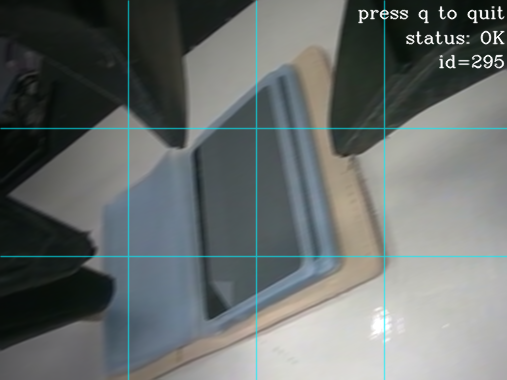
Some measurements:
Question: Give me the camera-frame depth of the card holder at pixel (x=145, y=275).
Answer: 26.0 cm

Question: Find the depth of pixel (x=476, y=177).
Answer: 16.2 cm

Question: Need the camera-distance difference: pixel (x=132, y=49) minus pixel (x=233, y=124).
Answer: -16.5 cm

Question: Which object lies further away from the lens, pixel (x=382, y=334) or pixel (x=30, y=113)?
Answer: pixel (x=30, y=113)

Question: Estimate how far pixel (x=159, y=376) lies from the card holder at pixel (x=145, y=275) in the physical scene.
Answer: 4.7 cm

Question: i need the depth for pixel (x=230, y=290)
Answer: 21.4 cm

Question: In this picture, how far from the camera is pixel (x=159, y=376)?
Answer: 24.0 cm

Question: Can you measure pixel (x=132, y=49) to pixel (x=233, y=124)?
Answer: 16.6 cm

